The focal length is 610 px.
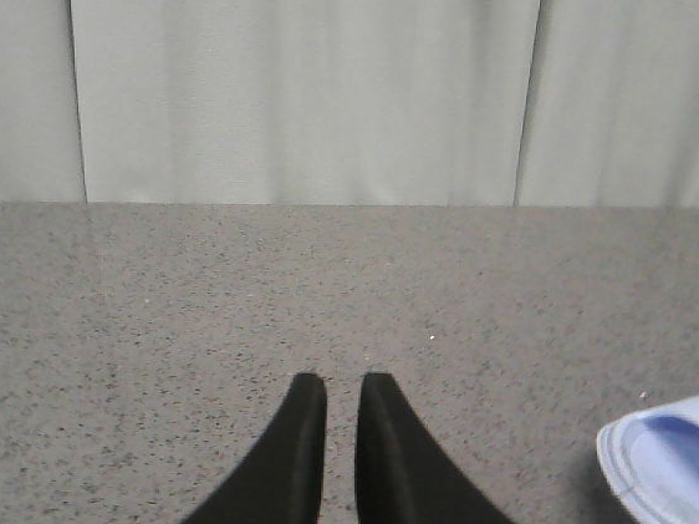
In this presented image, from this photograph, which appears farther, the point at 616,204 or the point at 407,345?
the point at 616,204

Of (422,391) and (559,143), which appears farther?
(559,143)

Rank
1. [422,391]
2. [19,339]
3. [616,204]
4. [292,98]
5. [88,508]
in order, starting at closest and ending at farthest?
[88,508] → [422,391] → [19,339] → [292,98] → [616,204]

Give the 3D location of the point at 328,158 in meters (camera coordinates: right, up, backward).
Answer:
(-0.021, 0.106, -0.626)

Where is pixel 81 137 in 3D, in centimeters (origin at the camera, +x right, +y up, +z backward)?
(-25.1, 11.7, -57.4)

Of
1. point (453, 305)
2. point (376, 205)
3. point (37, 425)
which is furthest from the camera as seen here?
point (376, 205)

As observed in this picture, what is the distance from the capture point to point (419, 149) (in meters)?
0.625

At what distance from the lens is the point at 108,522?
27.2 centimetres

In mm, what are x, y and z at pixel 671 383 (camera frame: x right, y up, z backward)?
(197, -75, -384)

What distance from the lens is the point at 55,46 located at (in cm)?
53.9

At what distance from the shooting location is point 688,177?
681 millimetres

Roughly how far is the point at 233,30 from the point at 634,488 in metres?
0.478

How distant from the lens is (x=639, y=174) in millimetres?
687

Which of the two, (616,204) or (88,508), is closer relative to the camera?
(88,508)

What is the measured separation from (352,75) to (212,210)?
0.624 feet

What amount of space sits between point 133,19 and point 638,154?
0.535m

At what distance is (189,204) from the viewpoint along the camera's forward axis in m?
0.611

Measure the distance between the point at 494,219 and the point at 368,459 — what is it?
54.5 centimetres

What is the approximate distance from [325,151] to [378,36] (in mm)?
122

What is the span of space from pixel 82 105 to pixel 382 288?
32.7 cm

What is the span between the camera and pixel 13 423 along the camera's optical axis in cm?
32.3

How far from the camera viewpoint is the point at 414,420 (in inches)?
3.76

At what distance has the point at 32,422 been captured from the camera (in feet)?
1.066
